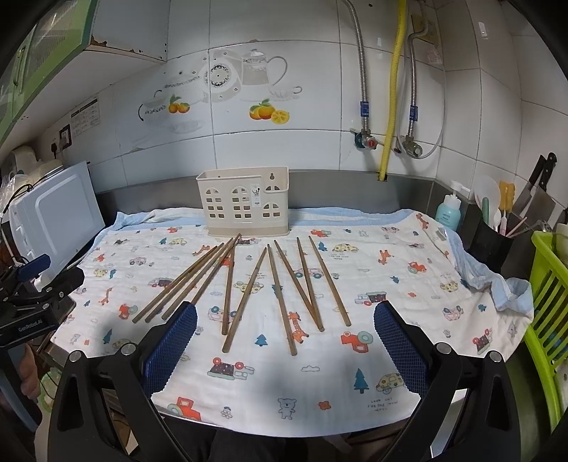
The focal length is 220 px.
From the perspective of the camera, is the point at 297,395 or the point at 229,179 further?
the point at 229,179

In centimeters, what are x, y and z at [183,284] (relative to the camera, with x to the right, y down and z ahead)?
(-18.1, 7.7, 36.2)

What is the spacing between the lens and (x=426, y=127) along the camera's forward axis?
46.2cm

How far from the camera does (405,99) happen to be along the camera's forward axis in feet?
1.372

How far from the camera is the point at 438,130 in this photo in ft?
1.513

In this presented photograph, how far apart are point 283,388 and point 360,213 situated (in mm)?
487

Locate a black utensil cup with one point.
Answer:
(492, 245)

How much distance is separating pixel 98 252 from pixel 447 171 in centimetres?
102.7

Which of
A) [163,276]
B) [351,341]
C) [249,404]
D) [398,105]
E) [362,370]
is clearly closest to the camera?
[249,404]

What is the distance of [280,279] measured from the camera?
1.220ft

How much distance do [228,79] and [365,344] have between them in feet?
2.032

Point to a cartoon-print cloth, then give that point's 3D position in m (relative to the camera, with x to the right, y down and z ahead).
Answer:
[391, 270], at (0.204, 0.055, 0.377)

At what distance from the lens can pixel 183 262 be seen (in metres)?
0.415

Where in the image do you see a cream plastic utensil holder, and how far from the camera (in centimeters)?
(245,203), 44.7 centimeters

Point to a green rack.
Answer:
(547, 295)

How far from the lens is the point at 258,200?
17.50 inches

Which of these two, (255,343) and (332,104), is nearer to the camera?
(255,343)

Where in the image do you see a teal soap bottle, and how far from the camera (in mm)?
(448, 213), 416 mm

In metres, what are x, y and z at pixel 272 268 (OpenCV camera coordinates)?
(-0.020, 0.048, 0.388)

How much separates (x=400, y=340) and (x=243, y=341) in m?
0.239

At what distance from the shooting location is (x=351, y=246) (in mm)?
444

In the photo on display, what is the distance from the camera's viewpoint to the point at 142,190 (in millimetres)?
554
